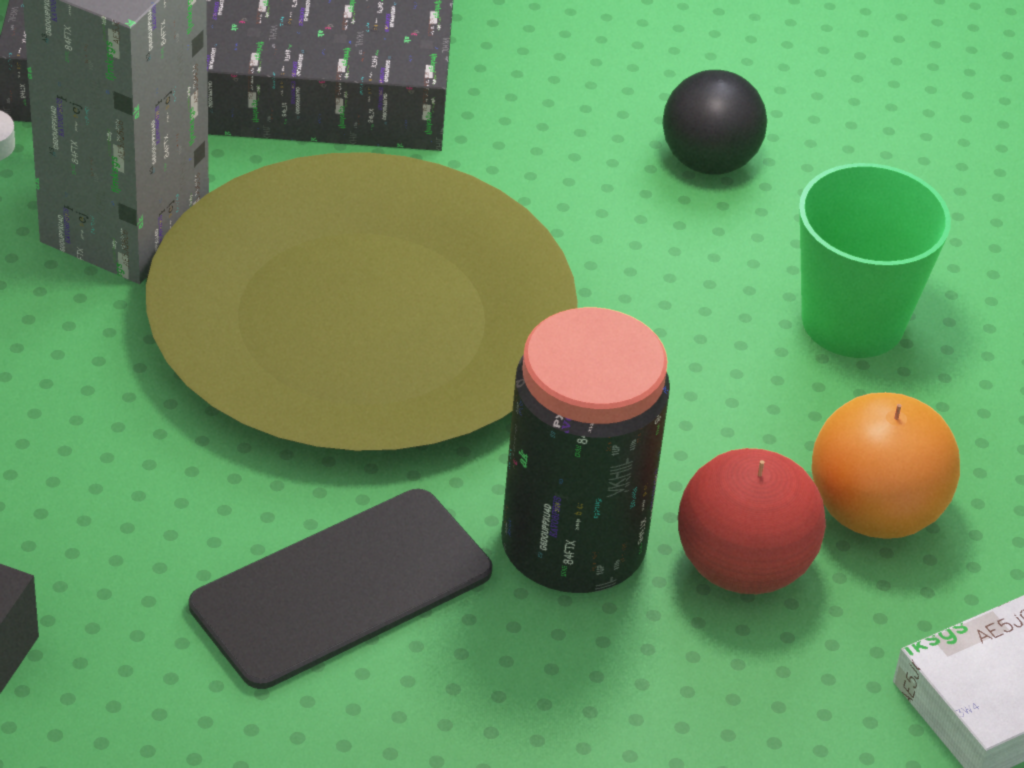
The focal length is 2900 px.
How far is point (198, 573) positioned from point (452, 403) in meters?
0.19

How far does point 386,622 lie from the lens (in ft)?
5.17

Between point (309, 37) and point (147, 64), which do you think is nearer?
point (147, 64)

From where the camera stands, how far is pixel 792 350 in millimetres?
1755

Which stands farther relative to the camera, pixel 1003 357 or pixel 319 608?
pixel 1003 357

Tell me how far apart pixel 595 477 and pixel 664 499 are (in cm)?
13.6

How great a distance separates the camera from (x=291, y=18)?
1.86 m

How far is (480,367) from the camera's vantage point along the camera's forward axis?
1718 millimetres

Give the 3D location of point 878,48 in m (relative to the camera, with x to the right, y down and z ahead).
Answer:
(0.248, -0.227, 1.967)

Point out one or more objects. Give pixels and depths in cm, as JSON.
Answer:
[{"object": "cup", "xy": [867, 228], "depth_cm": 176.8}, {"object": "plate", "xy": [355, 299], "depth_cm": 175.6}]

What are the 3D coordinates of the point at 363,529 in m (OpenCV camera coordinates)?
(-0.083, 0.081, 1.620)

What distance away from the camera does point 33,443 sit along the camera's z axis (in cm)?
166.1

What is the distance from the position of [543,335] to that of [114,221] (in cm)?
32.9

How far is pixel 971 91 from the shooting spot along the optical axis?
194.1cm

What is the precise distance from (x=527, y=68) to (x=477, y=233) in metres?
0.18

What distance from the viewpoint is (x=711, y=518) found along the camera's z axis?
1571mm

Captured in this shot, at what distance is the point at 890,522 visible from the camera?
5.285ft

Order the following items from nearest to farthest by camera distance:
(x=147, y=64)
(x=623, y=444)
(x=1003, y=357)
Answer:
(x=623, y=444) < (x=147, y=64) < (x=1003, y=357)
